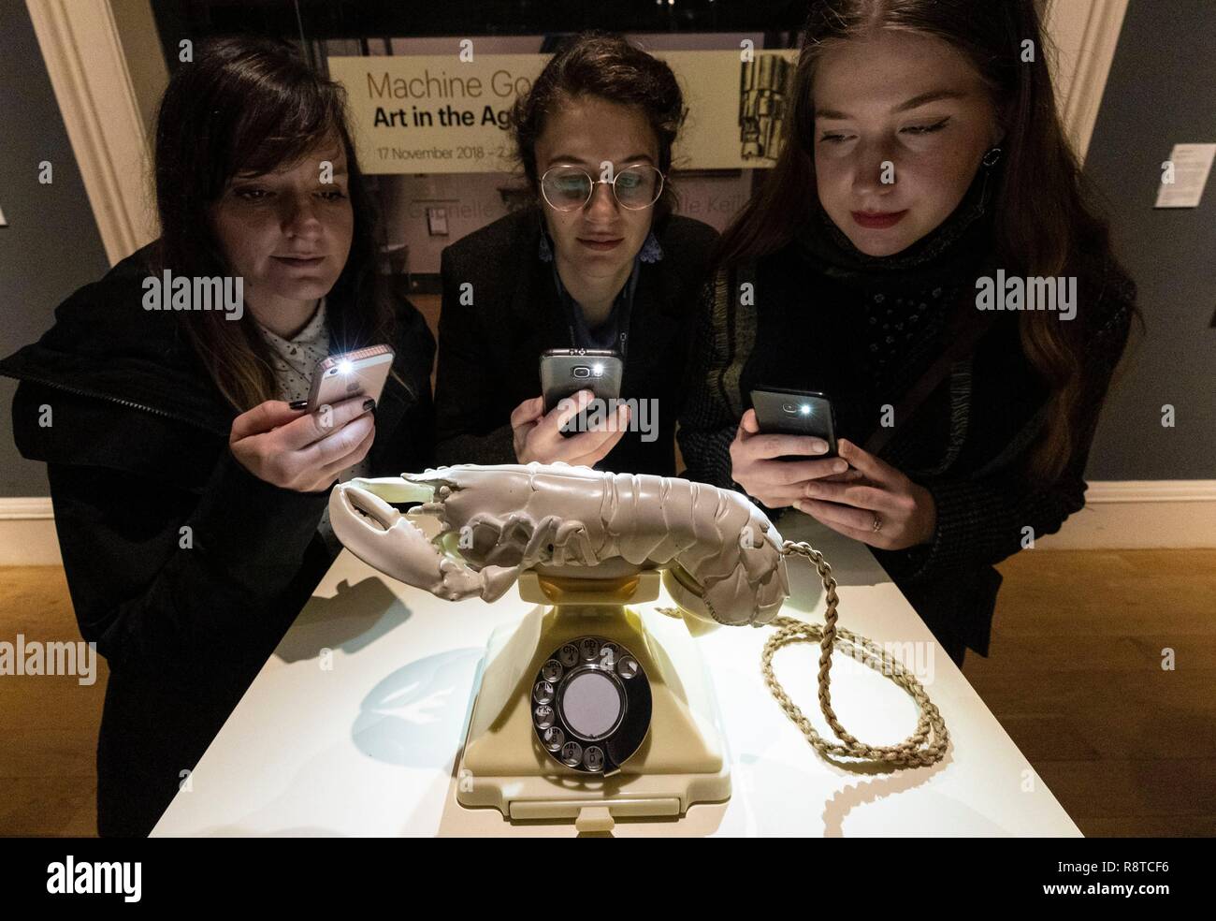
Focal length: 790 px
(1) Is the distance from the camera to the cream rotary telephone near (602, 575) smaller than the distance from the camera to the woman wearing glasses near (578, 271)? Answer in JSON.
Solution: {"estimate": true}
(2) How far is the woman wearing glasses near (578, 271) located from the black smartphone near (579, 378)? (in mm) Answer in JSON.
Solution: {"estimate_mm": 153}
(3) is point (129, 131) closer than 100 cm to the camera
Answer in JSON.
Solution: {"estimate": true}
